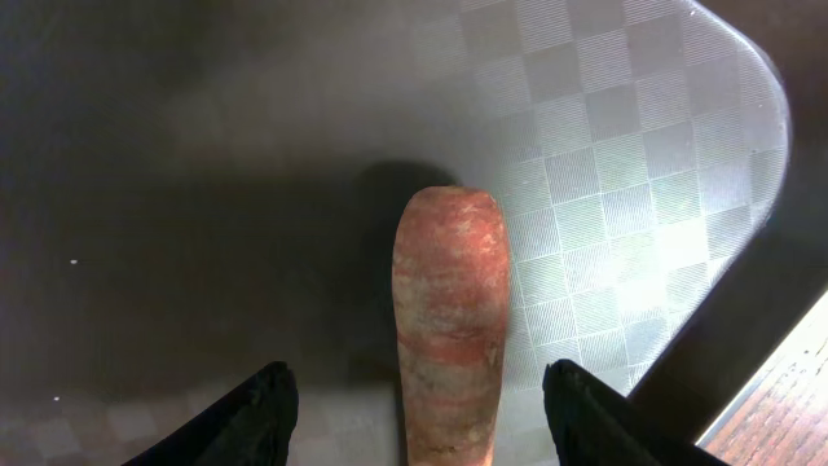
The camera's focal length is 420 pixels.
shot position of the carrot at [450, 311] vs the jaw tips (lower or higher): higher
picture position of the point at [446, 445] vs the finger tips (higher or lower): lower
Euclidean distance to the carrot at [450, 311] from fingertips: 2.2cm
